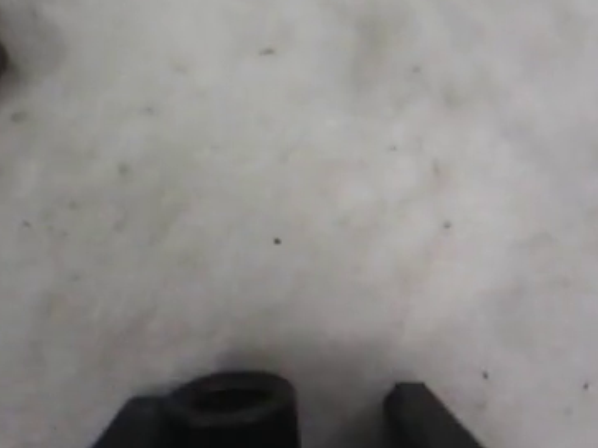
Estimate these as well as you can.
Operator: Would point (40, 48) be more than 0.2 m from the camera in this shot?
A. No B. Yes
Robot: A
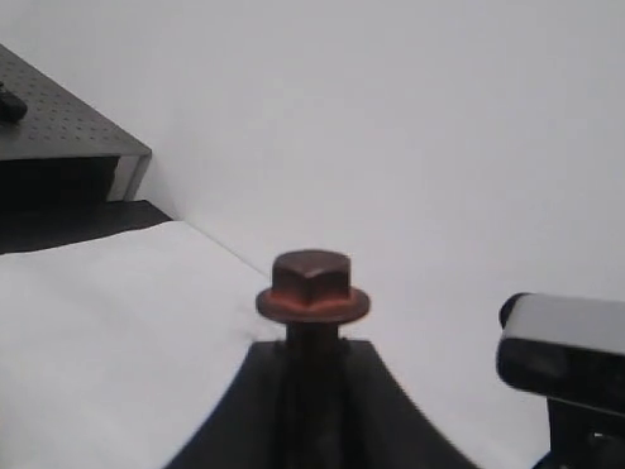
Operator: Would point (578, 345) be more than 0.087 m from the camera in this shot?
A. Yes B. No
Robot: A
